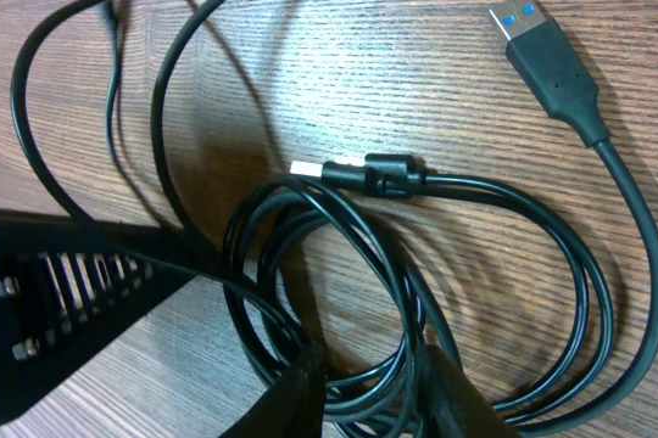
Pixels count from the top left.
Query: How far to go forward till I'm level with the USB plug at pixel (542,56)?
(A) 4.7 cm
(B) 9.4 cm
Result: A
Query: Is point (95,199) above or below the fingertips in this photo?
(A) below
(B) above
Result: B
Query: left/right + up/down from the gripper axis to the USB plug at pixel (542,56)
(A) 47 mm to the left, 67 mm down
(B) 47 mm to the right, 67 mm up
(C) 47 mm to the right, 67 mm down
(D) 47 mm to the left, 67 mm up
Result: B
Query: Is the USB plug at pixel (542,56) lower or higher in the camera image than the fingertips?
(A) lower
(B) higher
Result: B
